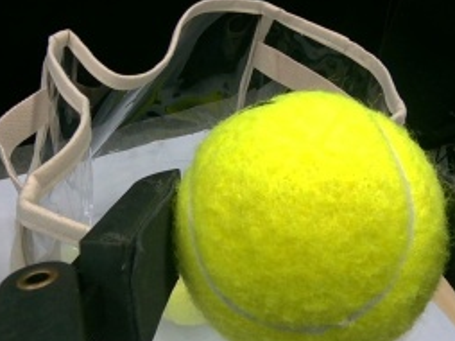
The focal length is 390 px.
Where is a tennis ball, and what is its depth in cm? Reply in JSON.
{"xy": [312, 232], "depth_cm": 5.8}
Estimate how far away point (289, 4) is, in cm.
125.4
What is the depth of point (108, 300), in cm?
6.7
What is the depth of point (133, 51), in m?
1.162
